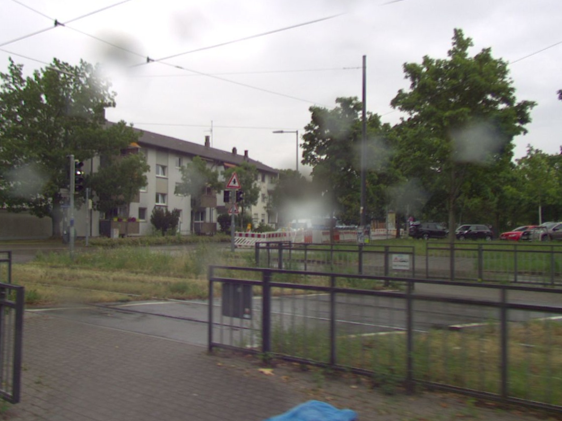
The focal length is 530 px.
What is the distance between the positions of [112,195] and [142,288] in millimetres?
26530

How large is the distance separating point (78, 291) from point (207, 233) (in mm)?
46880

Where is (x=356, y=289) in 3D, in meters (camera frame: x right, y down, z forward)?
(1.58, 1.65, 11.72)

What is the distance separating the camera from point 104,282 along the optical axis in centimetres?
1242

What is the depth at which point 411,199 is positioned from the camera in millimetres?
47037

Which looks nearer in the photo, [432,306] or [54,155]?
[432,306]

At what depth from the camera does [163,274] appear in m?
14.6

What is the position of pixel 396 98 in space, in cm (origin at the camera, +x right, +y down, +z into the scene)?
(541, -520, 2628)

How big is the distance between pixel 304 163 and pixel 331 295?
963 inches

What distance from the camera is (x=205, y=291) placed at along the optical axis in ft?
33.1

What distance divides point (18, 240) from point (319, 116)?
2591cm

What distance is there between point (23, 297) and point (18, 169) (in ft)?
109

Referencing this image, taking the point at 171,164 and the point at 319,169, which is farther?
the point at 171,164

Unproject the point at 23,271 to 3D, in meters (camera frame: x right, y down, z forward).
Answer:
(-7.77, 1.79, 15.11)

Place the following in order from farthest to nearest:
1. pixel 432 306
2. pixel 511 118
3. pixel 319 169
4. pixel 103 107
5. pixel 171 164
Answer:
pixel 171 164 → pixel 103 107 → pixel 319 169 → pixel 511 118 → pixel 432 306

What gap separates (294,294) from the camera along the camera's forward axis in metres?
10.9

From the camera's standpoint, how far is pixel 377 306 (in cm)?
1221

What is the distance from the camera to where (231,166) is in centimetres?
6420

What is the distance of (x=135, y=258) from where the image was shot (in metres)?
17.1

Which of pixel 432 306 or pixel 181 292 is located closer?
pixel 181 292

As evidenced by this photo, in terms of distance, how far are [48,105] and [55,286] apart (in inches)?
1216

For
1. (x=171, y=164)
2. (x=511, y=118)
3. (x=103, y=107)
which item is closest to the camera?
(x=511, y=118)

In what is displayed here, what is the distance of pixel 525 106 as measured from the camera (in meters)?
24.9
